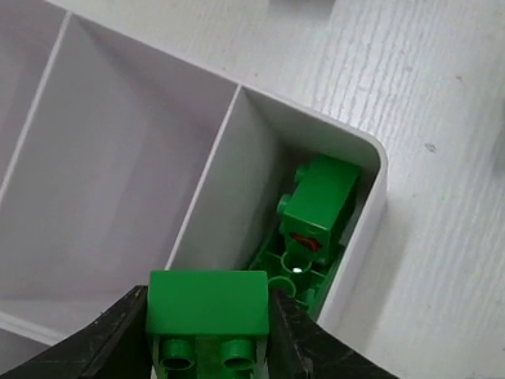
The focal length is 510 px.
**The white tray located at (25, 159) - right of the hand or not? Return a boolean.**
False

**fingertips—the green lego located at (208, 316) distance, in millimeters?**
22

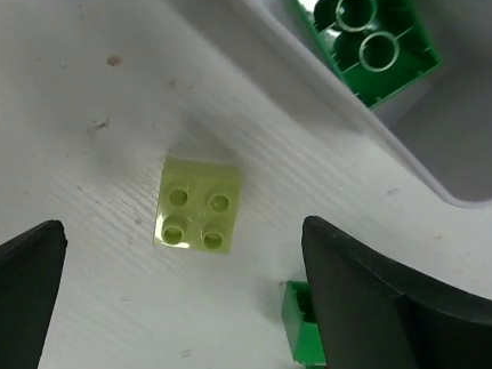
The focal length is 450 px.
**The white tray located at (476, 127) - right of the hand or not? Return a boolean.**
True

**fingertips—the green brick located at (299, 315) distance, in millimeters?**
73

